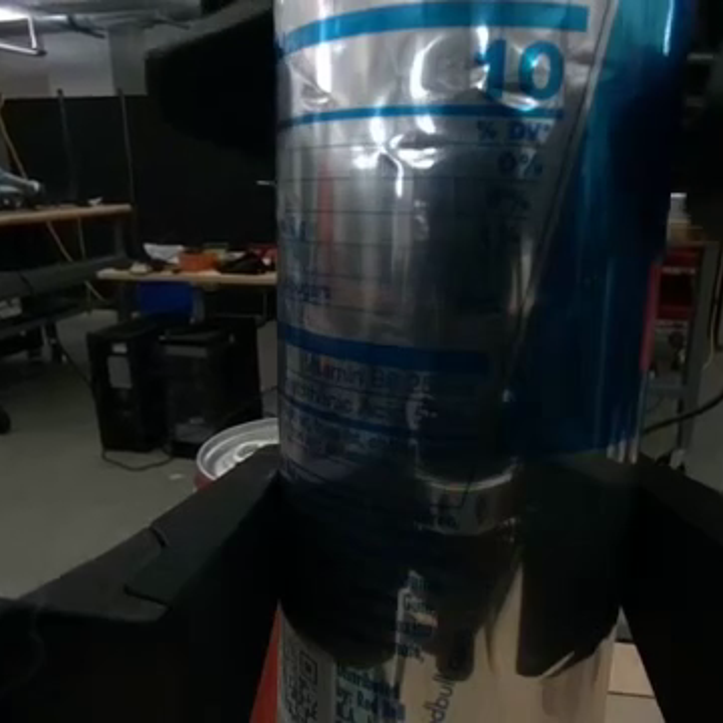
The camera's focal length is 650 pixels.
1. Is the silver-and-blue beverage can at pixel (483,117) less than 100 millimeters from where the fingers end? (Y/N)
Y
